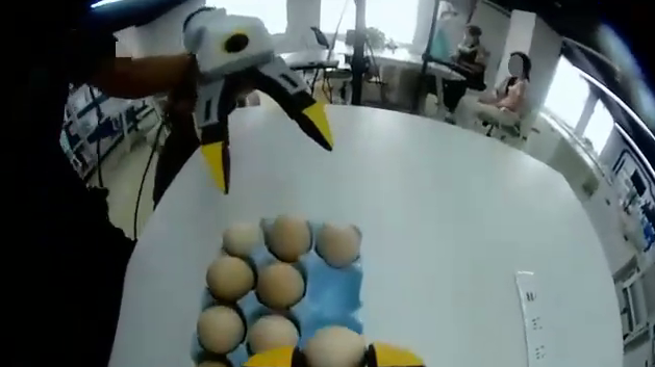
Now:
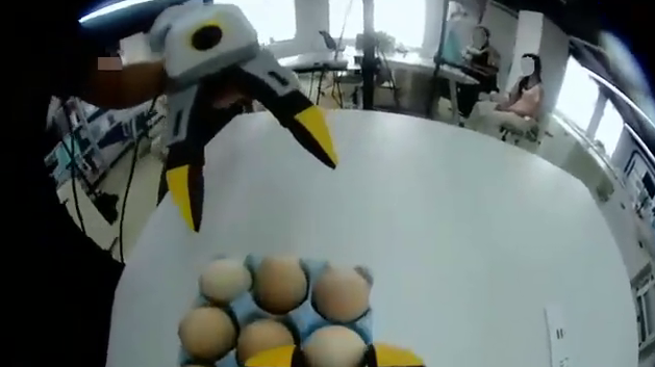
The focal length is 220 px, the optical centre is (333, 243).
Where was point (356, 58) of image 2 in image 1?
[346, 57]
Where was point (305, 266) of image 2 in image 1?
[310, 226]
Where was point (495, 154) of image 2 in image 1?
[472, 145]
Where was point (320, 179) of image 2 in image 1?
[316, 164]
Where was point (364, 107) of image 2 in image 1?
[353, 102]
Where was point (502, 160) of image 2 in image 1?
[478, 151]
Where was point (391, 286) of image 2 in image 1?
[376, 245]
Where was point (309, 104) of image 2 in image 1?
[313, 101]
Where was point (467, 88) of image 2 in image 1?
[453, 84]
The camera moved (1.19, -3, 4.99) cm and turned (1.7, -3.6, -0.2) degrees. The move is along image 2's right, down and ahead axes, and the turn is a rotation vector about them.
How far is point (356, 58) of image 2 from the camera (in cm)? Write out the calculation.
Same point in image 1: (346, 57)
Lens distortion: too large to triangulate
Depth by eye ≈ 47.6 cm
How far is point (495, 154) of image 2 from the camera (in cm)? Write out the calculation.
Same point in image 1: (472, 145)
Lens distortion: too large to triangulate
Depth by eye ≈ 35.6 cm
